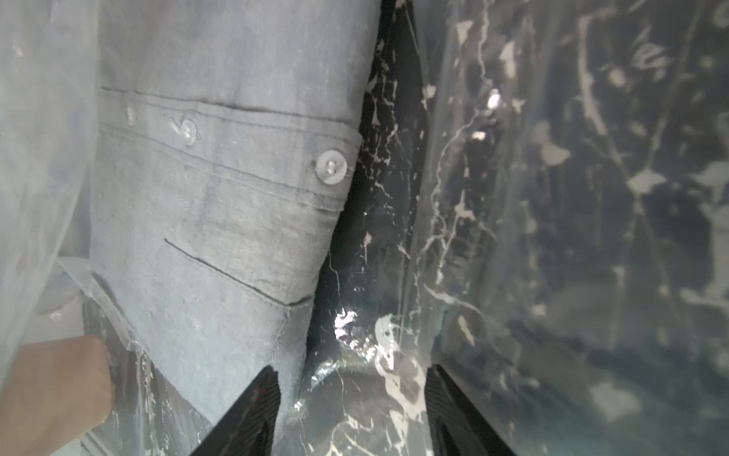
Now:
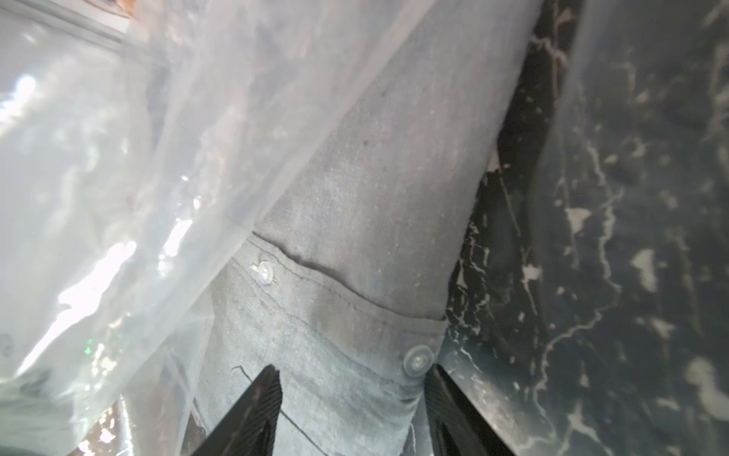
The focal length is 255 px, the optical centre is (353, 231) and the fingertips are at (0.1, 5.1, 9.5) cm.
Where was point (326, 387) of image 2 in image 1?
[249, 223]
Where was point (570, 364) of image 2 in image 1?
[457, 162]
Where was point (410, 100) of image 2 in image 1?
out of view
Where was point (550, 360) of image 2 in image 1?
[443, 164]
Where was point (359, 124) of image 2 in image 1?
out of view
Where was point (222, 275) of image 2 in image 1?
[144, 164]
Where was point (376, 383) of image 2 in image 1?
[292, 196]
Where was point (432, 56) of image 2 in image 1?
out of view
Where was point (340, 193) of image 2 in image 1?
[260, 24]
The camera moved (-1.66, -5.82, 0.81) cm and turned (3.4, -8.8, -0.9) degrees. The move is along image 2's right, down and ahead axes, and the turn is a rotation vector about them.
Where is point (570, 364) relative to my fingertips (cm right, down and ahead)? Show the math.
In image 1: (457, 162)
Lens distortion: small, but non-square pixels can throw off triangulation
Estimated depth ≈ 8.3 cm
Right of the camera ≈ 7.0 cm
Down from the camera ≈ 4.0 cm
From the fingertips = (right, down, depth) − fingertips = (7.0, 4.0, 8.3) − (0.1, 5.1, 9.5) = (6.9, -1.1, -1.2) cm
Between the fingers? no
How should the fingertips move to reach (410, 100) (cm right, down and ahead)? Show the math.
In image 1: out of view, so can't triangulate
Estimated depth ≈ 9.2 cm
Right of the camera ≈ 2.1 cm
Down from the camera ≈ -4.4 cm
From the fingertips = (right, down, depth) − fingertips = (2.1, -4.4, 9.2) − (0.1, 5.1, 9.5) = (2.0, -9.5, -0.3) cm
Between the fingers? no
